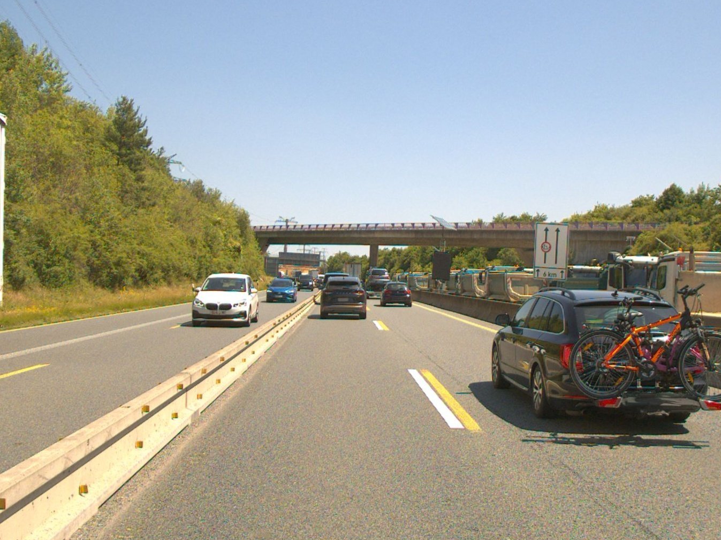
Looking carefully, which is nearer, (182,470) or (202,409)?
(182,470)

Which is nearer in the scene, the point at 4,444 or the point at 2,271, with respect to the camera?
the point at 4,444

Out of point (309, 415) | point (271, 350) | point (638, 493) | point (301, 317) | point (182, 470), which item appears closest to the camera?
point (638, 493)

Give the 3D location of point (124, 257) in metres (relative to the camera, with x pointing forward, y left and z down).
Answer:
(47.71, 12.98, -0.64)

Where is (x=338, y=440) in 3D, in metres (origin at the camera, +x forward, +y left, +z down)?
(8.26, 0.21, 1.56)

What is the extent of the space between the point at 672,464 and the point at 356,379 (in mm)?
6471

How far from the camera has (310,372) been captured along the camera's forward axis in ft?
46.5

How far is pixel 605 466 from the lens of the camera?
723 centimetres

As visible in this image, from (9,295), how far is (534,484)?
37.6 feet

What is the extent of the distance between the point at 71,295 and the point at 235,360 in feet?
83.9

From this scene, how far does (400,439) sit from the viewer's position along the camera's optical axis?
8336 mm

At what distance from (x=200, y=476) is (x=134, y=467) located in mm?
582

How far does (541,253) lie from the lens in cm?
3181

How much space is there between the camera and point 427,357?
56.7 ft

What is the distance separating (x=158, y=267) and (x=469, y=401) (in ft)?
154

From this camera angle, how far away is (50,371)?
1360 centimetres

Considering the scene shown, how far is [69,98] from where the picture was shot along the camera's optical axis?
204 ft

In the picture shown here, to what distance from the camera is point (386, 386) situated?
40.5 feet

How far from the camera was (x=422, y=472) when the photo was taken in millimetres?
6861

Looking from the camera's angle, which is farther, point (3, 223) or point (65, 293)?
point (65, 293)

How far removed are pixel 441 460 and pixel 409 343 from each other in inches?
529

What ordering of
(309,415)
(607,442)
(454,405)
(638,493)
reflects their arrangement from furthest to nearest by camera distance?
(454,405)
(309,415)
(607,442)
(638,493)

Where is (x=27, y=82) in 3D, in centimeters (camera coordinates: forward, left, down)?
(4755, 1825, -981)
